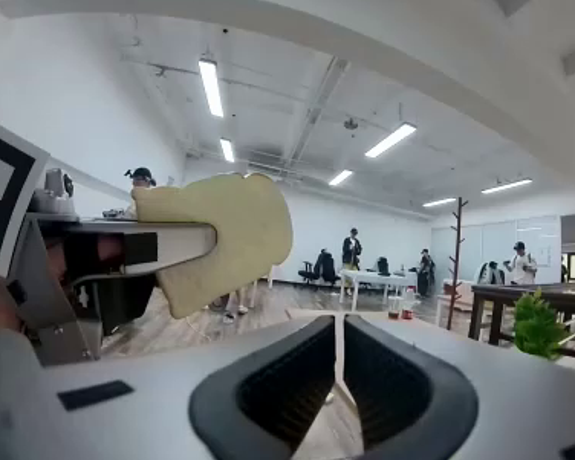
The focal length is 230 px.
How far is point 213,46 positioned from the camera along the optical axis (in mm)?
2616

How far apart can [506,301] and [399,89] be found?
3.373 metres

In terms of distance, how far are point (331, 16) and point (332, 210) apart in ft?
19.540

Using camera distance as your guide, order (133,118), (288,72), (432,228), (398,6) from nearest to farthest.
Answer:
(398,6), (288,72), (133,118), (432,228)

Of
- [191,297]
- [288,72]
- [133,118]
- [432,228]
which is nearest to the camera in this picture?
[191,297]

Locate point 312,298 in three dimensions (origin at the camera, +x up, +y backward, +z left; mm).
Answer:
(-1622, -5365, -558)

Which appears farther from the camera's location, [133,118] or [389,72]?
[133,118]

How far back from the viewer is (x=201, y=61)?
7.197 ft

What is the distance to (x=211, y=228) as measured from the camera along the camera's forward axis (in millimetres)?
183

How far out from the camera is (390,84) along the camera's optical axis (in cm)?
284.8

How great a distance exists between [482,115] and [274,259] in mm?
1811

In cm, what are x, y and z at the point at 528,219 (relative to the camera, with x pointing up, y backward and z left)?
(9.1, -374.0, -577.0)

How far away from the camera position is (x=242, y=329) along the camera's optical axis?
9.900 feet

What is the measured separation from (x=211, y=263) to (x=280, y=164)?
248.36 inches

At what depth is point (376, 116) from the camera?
375.4 cm

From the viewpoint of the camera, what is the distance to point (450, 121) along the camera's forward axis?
3241mm

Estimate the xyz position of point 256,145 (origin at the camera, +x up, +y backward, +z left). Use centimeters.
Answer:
(208.4, -562.8, 83.3)

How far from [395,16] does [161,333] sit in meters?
3.410

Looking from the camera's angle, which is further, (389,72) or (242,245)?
(389,72)

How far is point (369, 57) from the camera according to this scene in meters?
0.998

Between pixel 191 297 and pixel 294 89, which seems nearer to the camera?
pixel 191 297

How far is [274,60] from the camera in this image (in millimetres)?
2740

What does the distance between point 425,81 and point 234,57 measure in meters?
2.839
